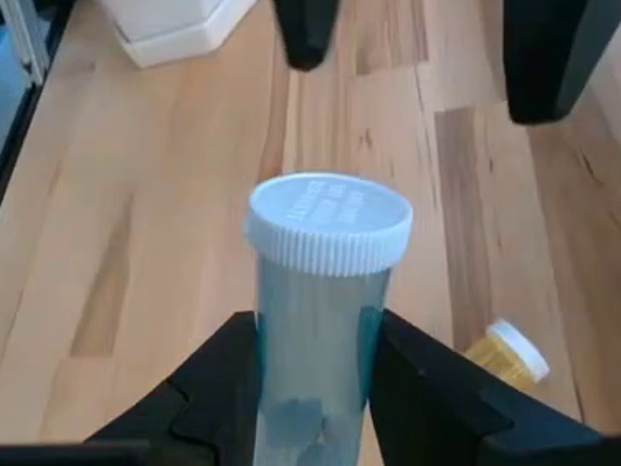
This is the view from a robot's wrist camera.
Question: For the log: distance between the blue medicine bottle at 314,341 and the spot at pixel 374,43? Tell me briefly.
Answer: My estimate is 28.7cm.

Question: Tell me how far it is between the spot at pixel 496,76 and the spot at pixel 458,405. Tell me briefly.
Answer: Looks like 26.8cm.

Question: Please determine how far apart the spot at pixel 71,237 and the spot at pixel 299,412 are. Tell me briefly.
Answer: 29.2cm or so.

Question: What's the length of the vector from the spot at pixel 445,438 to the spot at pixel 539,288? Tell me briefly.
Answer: Close to 18.9cm.

